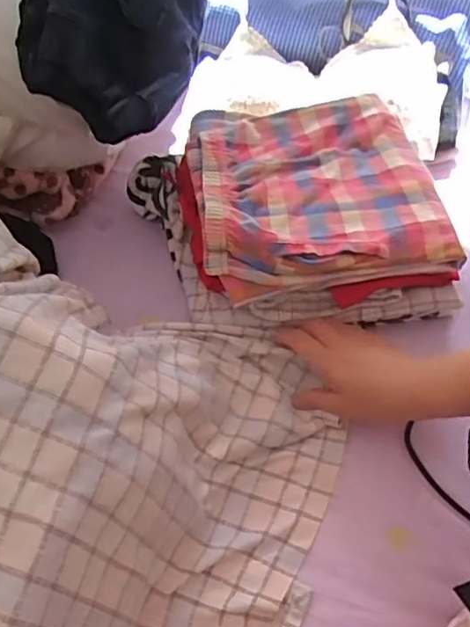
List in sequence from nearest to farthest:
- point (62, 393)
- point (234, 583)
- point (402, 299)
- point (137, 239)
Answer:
point (62, 393)
point (234, 583)
point (402, 299)
point (137, 239)

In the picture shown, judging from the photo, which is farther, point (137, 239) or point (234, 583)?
point (137, 239)

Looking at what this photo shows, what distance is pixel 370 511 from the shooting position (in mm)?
521

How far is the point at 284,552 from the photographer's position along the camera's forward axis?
19.76 inches

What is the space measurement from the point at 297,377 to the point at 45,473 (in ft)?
0.934

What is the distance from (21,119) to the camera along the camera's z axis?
616mm

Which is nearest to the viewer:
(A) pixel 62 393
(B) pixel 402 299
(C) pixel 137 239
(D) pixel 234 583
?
(A) pixel 62 393

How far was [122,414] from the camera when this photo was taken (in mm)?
429

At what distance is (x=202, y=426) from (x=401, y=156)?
34.6cm

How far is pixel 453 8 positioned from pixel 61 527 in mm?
794

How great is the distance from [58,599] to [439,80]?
0.712 m

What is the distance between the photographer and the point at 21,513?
359mm

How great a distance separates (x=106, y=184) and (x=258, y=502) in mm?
427

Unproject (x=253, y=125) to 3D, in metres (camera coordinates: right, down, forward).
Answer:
(0.020, -0.200, 0.659)

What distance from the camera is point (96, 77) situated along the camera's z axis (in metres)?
0.553

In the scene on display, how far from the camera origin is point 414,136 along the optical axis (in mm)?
725

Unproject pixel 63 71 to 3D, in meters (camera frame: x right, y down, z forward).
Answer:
(-0.152, -0.214, 0.547)

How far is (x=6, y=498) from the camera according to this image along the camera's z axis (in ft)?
1.185

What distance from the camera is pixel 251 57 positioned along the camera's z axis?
83.0cm

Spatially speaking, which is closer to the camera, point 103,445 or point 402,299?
point 103,445

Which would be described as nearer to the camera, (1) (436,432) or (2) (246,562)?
(2) (246,562)

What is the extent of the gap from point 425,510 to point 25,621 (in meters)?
0.340

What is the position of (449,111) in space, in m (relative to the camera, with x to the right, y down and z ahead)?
(0.260, -0.245, 0.757)
